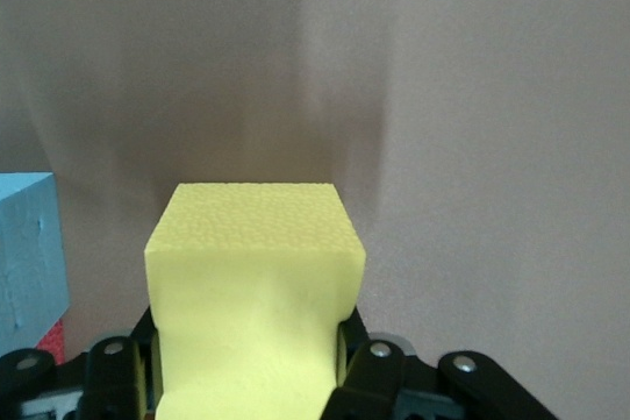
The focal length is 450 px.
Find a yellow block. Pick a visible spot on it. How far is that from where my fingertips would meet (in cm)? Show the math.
Where the fingertips would meet: at (255, 325), depth ≈ 16.4 cm
Yellow block: at (255, 263), depth ≈ 12.3 cm
Forward = object depth − fingertip depth = 12.3 − 16.4 = -4.1 cm
Right of the fingertips ≈ 0.2 cm
Down from the fingertips ≈ -3.3 cm
Distance = √(forward² + right² + down²) = √((-4.1)² + 0.2² + (-3.3)²) = 5.3 cm
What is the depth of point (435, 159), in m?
0.176
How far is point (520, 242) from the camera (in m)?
0.184
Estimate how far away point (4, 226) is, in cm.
14.6
